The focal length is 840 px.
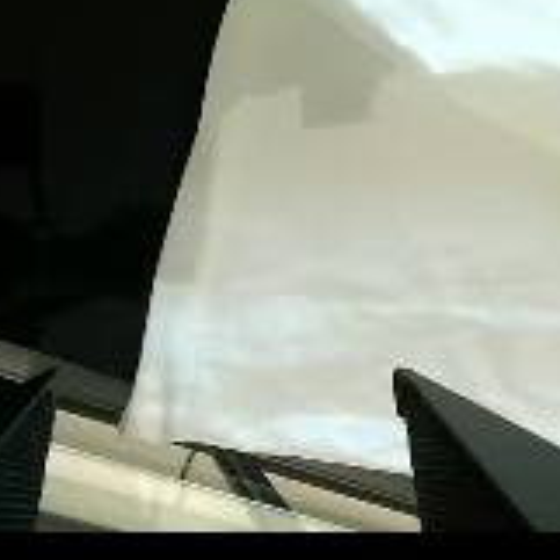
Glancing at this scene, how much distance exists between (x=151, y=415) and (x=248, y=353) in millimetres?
41

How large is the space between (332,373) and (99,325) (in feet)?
0.28

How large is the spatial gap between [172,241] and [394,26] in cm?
10.9

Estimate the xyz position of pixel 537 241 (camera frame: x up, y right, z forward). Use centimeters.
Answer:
(1.5, 9.9, 32.8)

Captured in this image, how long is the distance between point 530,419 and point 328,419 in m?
0.09

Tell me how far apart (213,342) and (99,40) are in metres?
0.11

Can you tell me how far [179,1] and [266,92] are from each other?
0.138 feet

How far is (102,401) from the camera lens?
0.29m

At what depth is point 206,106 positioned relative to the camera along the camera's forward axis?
0.28m

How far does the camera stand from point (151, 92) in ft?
0.90

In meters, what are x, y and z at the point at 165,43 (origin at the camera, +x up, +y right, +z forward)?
(0.079, -0.038, 0.273)

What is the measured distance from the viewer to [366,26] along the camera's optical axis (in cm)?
29.1

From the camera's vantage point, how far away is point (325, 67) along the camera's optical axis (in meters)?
0.29

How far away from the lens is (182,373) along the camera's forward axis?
0.29m

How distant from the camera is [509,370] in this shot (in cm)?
33.2

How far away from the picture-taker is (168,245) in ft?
0.94

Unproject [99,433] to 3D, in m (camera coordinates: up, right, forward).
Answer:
(-0.054, -0.063, 0.292)

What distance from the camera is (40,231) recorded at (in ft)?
0.90
